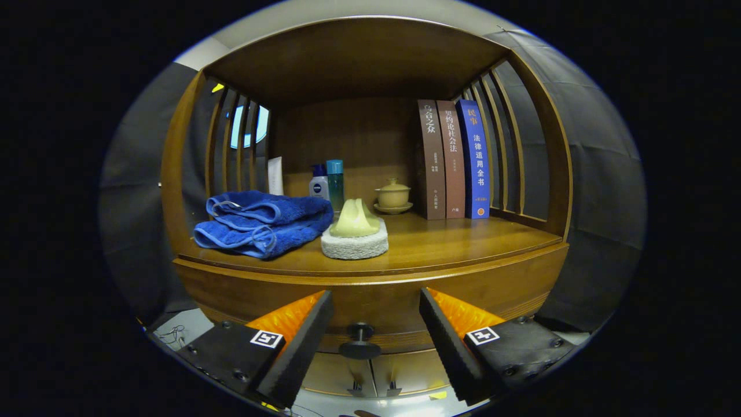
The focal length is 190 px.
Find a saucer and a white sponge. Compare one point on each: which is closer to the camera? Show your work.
Saucer: at (392, 210), depth: about 40.4 cm
White sponge: at (366, 247), depth: about 18.3 cm
Comparison: 18.3 < 40.4
Closer: white sponge
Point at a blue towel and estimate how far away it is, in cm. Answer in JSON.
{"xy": [281, 225], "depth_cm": 21.6}
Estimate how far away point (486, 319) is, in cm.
7.8
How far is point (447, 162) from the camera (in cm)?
32.2
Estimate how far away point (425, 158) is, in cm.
32.1
